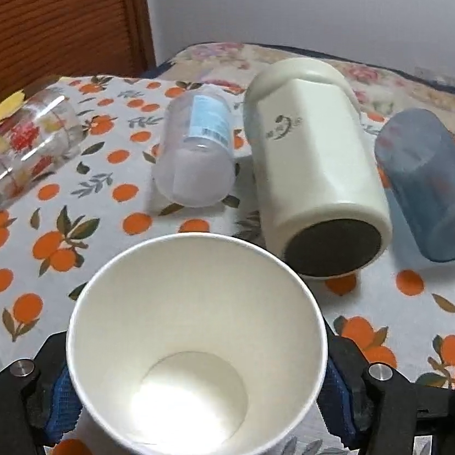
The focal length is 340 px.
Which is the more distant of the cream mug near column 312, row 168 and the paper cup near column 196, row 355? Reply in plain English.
The cream mug is deeper.
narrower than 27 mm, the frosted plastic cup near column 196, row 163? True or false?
false
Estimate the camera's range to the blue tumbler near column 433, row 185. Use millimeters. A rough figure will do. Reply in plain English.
Around 173 mm.
